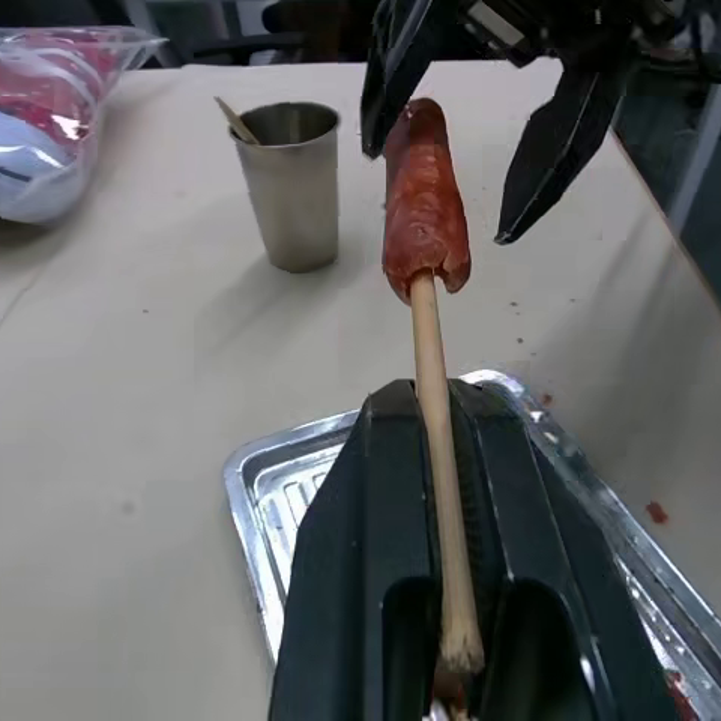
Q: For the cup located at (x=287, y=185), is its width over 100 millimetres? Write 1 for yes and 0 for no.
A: 0
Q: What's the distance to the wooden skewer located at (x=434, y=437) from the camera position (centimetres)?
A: 7.9
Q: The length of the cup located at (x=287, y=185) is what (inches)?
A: 3.8
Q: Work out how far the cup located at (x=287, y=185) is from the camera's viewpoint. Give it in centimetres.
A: 33.0
